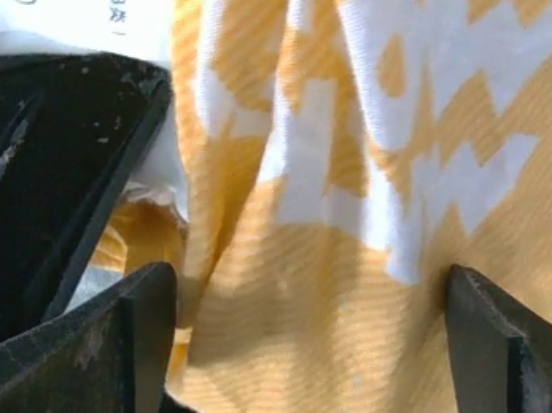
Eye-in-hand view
**How far does the camera sit from the surface at (551, 339)?**
approx. 10 cm

**How far into the scene is the surface at (264, 197), counting from the camera?**
approx. 12 cm

**Please compute the straight-line distance between the surface at (463, 251) and the surface at (264, 197).**
approx. 5 cm

**What is the depth value of the surface at (293, 207)?**
approx. 12 cm

**The surface at (293, 207) is how far from the surface at (91, 355)?**
approx. 4 cm

**So which is further, the surface at (91, 355) or the surface at (463, 251)?**
the surface at (463, 251)

**Measure how far the surface at (58, 254) and the surface at (551, 339) are from each other.**
approx. 10 cm

**Work out how far the surface at (58, 254) is from the camera's viewpoint.**
approx. 15 cm

